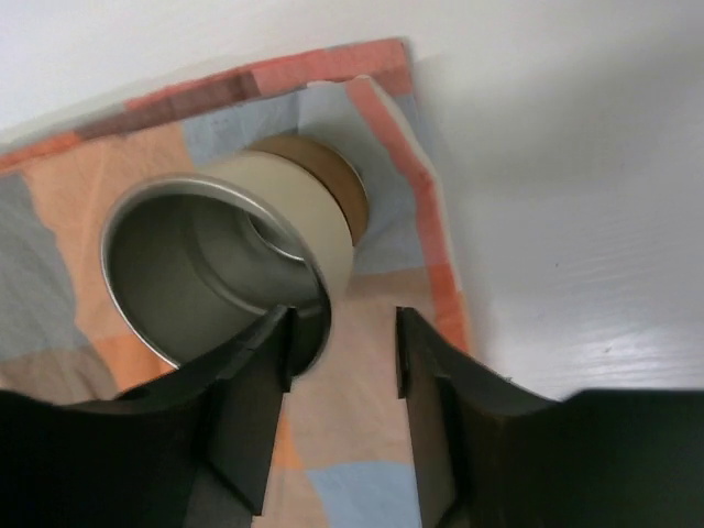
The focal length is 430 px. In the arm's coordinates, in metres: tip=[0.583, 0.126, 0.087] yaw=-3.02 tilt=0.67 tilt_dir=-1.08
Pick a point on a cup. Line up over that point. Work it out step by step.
Cup: pixel (220, 264)
Where the gripper would land: (379, 277)
Offset right in the picture ≈ -0.059 m
Offset up in the picture ≈ 0.010 m
Picture right, in the arm's axes = (cos(yaw), sin(yaw)) = (cos(-3.02), sin(-3.02)) = (-0.993, -0.121)
Picture up, in the arm's axes = (-sin(yaw), cos(yaw)) = (0.121, -0.993)
Move = offset right × picture right + offset up × picture up = -0.059 × (-0.993, -0.121) + 0.010 × (0.121, -0.993) = (0.060, -0.003) m
Goal = tip + move = (0.583, 0.126) + (0.060, -0.003) = (0.643, 0.123) m
Length of the move = √(0.060² + (-0.003)²) = 0.060 m
Lined up to begin with (within 0.02 m)? 0.060 ≥ 0.02, so no
